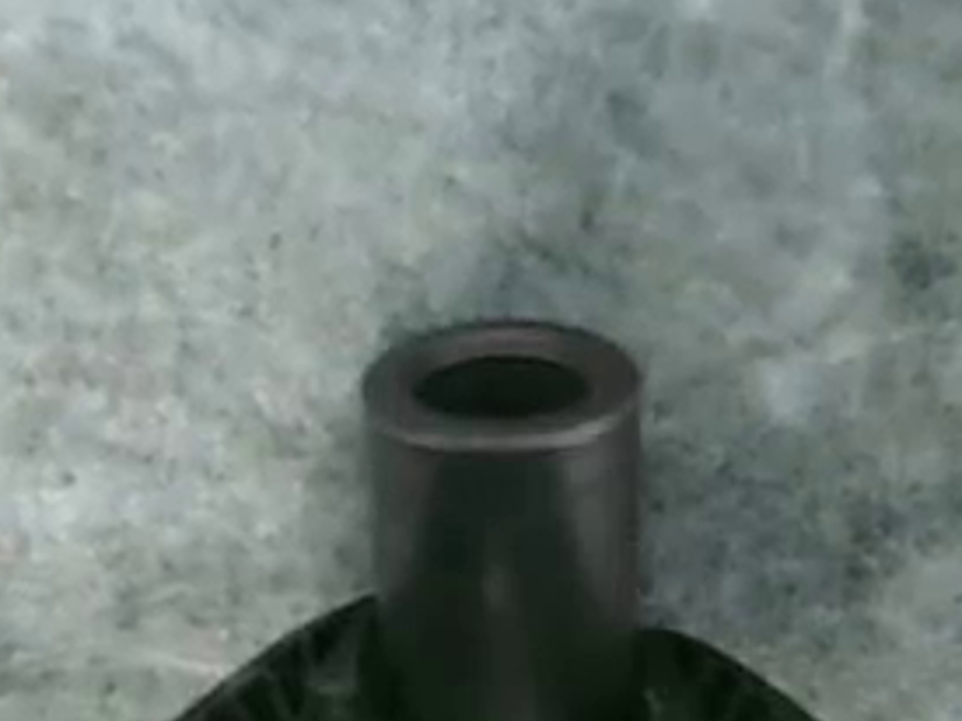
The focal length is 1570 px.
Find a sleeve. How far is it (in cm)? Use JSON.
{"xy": [501, 547], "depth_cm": 10.3}
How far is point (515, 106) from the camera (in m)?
0.113
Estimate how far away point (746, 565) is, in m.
0.123
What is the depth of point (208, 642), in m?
0.124
